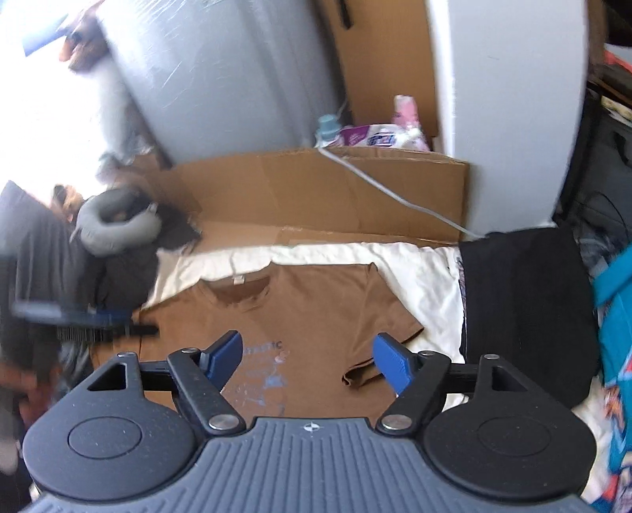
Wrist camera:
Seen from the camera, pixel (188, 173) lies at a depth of 73.9 cm.
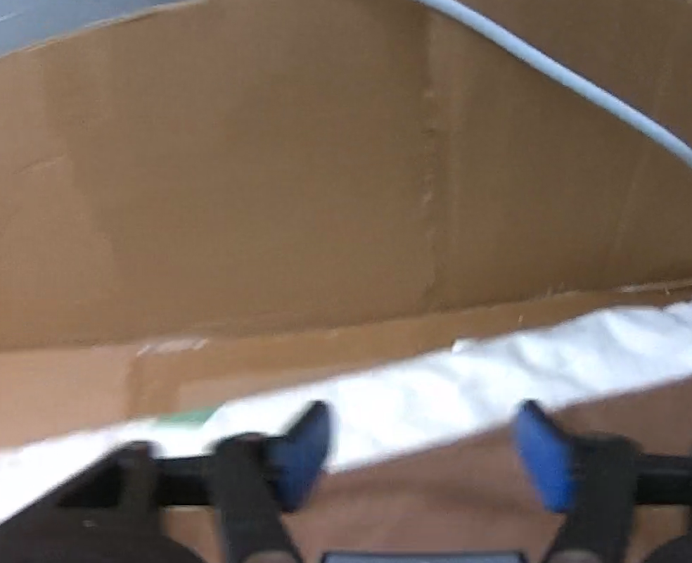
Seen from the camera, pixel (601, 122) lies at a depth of 23.6 cm.
